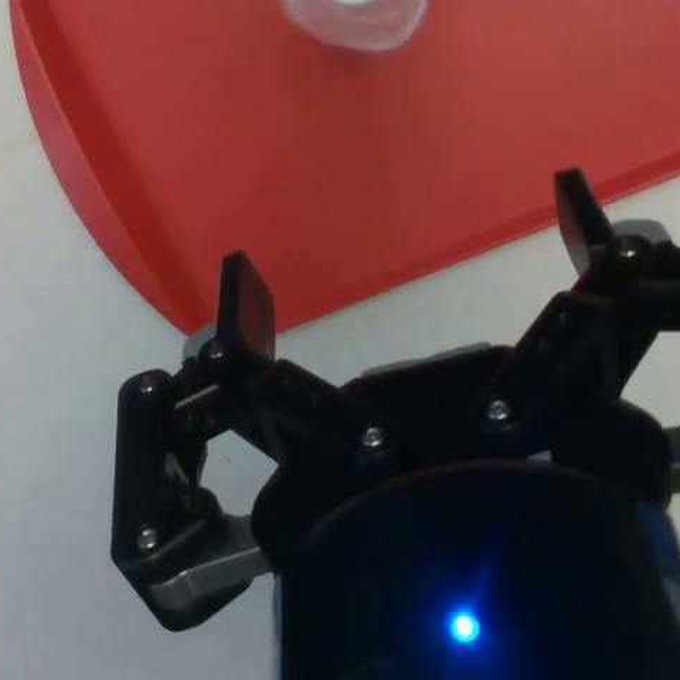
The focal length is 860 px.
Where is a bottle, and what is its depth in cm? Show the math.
Pixel: (357, 24)
Edge pixels: (299, 25), (417, 25)
Size in the image = 417 - 299 = 118 px
True size: about 6.5 cm
Depth = focal length * true size / size in the image = 860 * 6.5 / 118 = 47.4 cm
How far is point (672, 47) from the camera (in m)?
0.471
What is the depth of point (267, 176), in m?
0.524
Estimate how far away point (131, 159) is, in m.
0.528
